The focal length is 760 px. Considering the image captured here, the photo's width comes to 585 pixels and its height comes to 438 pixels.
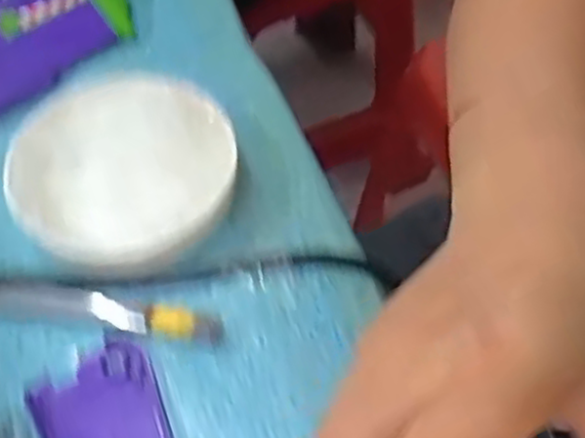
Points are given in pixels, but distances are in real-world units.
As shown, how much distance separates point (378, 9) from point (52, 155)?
73.5cm

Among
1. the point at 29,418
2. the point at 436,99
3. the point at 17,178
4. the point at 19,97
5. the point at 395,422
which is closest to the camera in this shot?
the point at 395,422

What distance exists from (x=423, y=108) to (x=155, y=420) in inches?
28.54

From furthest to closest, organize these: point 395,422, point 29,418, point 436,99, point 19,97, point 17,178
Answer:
1. point 436,99
2. point 19,97
3. point 17,178
4. point 29,418
5. point 395,422

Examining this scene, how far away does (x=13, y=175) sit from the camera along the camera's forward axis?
0.348 metres

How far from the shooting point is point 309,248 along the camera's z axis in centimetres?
35.1

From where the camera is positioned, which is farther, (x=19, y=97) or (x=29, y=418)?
(x=19, y=97)

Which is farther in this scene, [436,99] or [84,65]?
[436,99]

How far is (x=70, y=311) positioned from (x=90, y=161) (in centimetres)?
7.4

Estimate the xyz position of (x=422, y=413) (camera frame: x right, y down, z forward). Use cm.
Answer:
(3.5, 5.2, 20.4)

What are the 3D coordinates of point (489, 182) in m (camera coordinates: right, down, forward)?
(0.070, -0.013, 0.278)

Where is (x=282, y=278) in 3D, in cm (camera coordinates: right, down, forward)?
(-0.5, 2.7, 34.1)

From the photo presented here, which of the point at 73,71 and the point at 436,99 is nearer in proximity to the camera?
the point at 73,71

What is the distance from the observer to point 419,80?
924mm

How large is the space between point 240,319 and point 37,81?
18.3cm

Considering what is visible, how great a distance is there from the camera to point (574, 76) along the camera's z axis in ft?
1.012

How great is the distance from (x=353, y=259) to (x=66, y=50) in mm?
202

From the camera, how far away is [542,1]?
0.341 meters

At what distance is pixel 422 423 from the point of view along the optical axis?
0.202 meters

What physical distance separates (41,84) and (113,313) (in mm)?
153

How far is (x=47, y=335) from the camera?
12.98 inches

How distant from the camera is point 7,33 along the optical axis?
0.410m

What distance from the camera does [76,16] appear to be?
425 millimetres
